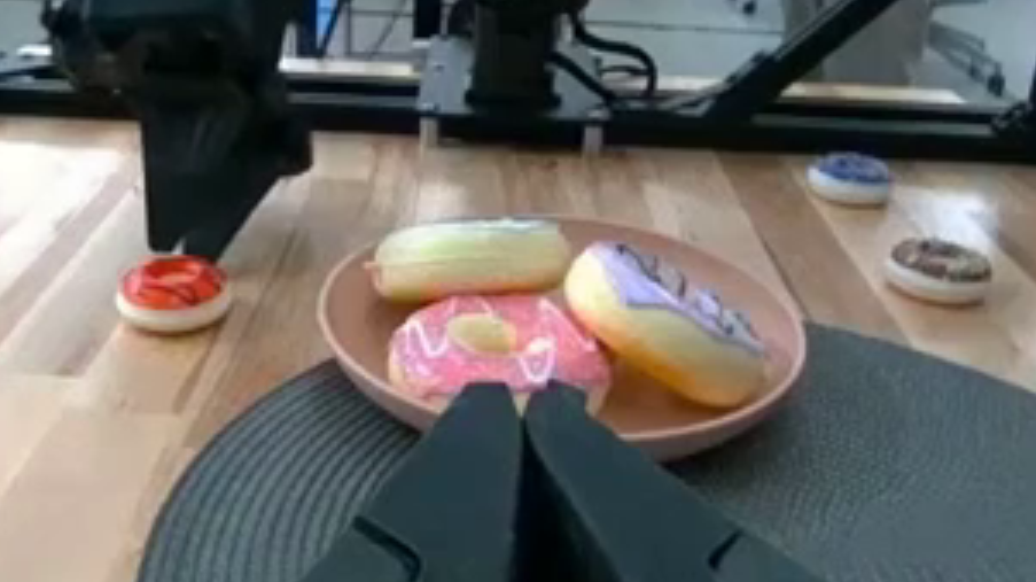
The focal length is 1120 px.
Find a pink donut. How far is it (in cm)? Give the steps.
Pixel: (500, 339)
Opposite edges: (390, 345), (600, 350)
Span in pixels = sqrt((600 - 390)^2 + (350 - 345)^2) = 210 px
Real span ≈ 7.6 cm
Distance from the camera = focal length * real span / span in pixels = 1120 * 7.6 / 210 = 40.5 cm
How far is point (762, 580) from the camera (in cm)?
6.7
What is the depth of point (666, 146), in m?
0.74
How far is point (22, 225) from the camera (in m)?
0.58
